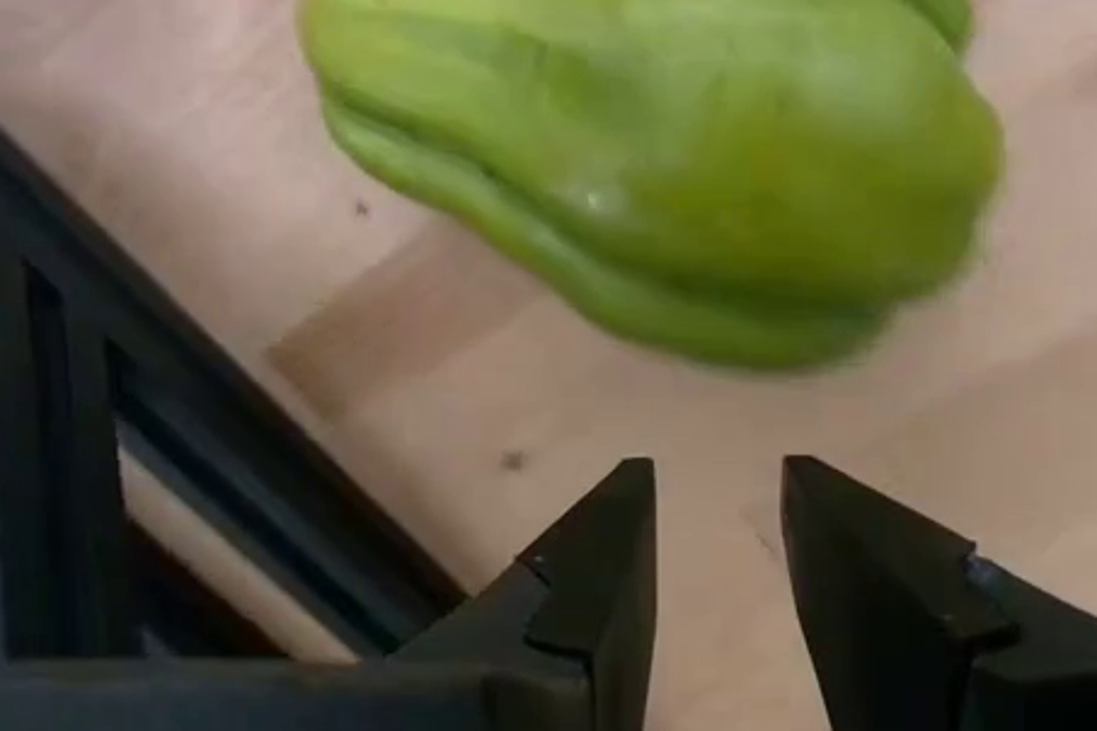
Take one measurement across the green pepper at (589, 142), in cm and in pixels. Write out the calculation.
Physical span ≈ 9.7 cm
Edges: (337, 142), (998, 142)
Span in the image = 998 - 337 = 661 px
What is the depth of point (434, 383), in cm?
17.4
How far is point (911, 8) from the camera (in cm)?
10.7
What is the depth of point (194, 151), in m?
0.154
